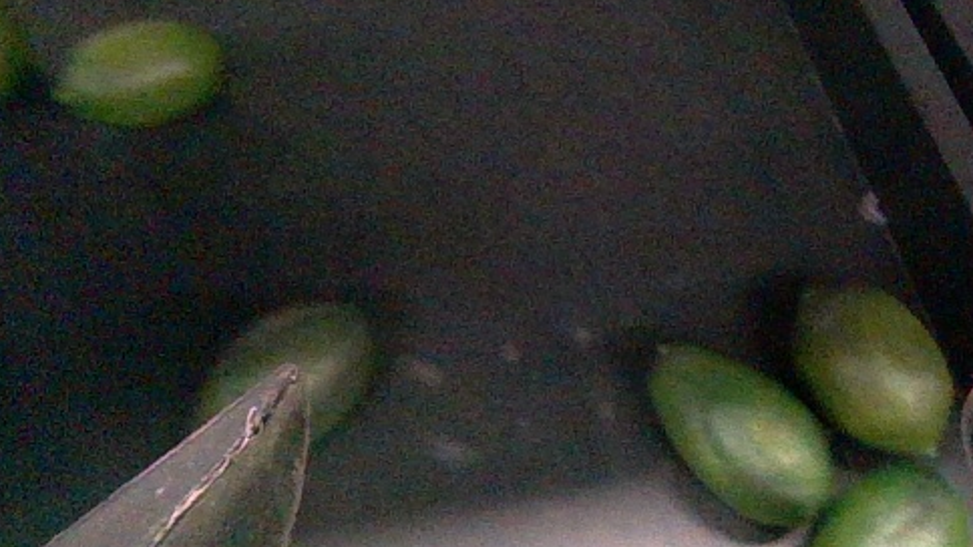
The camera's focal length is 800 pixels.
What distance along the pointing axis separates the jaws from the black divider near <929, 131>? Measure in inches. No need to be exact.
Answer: ~12 inches
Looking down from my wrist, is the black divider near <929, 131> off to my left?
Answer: no
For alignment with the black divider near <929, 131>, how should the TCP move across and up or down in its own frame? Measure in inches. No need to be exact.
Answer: right 7 inches, then down 4 inches
